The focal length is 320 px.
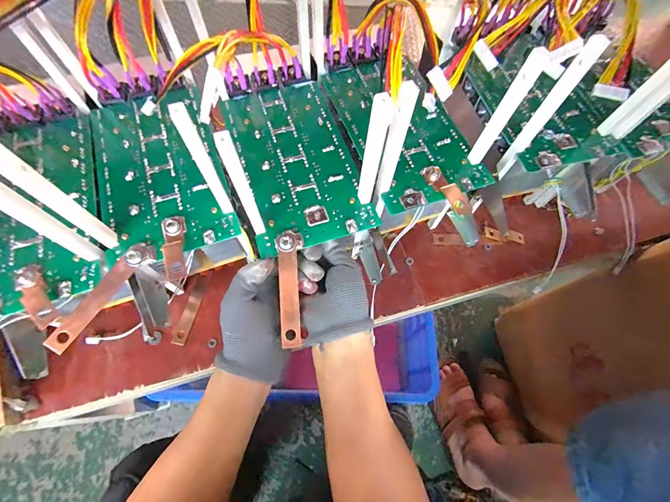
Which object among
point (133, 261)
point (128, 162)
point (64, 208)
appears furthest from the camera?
point (128, 162)

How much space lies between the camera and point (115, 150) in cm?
36.4

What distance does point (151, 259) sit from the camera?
31.0 centimetres

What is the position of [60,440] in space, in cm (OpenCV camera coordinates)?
(-67.8, 46.9, 78.0)

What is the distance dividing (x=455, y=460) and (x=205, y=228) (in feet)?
2.478

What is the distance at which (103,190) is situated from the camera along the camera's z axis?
34.3cm

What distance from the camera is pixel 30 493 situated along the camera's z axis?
737 mm

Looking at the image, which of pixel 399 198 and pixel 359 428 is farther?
pixel 399 198

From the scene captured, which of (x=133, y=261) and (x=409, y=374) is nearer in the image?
(x=133, y=261)

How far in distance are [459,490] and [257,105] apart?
2.931 ft

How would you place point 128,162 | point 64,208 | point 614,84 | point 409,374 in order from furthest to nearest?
point 409,374 > point 614,84 > point 128,162 > point 64,208

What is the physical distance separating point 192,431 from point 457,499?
71.6cm

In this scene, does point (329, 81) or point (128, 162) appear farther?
point (329, 81)

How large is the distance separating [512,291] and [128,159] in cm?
102.5

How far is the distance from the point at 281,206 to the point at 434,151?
0.632 feet

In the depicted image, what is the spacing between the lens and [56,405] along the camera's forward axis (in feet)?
1.320

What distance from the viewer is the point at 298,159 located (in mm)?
366

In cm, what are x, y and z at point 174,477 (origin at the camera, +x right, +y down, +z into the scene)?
(-14.4, 20.5, 28.4)

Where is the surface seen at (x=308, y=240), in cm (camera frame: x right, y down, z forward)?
(-2.7, -1.1, 32.3)

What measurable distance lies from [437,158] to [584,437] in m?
0.383

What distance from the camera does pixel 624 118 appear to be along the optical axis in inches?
14.61

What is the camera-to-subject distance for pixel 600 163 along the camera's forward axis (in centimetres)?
45.2

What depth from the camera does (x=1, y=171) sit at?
20.9 centimetres
